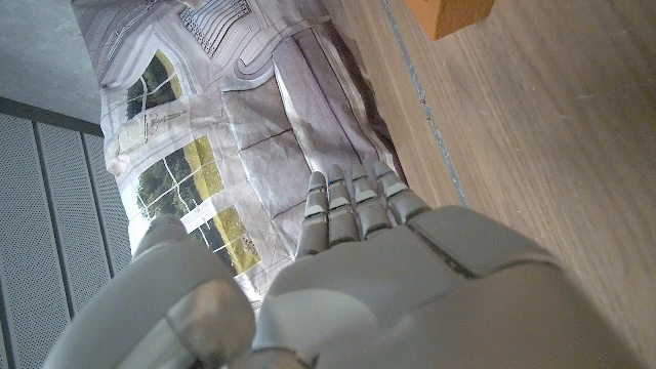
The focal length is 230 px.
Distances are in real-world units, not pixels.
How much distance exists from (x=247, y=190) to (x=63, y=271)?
1114 mm

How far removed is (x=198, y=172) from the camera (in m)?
0.572

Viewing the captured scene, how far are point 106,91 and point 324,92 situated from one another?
730 mm

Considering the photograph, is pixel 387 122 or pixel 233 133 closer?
pixel 387 122

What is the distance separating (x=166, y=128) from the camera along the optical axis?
616mm

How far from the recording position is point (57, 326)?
966 millimetres

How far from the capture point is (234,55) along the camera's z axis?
25.05 inches

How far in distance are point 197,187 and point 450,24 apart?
22.94 inches

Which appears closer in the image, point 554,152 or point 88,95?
point 554,152

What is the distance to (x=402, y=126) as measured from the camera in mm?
439

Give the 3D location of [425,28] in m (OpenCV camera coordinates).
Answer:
(0.073, -0.106, 0.164)

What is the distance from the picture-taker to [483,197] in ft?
0.793

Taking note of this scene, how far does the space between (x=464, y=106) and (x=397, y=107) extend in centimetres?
22.6

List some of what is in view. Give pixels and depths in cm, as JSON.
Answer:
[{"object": "printed sofa backdrop", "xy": [205, 113], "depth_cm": 62.5}]

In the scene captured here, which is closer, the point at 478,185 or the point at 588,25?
the point at 588,25

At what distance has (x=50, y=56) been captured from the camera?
95.5cm

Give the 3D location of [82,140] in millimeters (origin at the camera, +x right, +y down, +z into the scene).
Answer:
(-1313, -246, 1254)

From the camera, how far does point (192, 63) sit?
686 mm
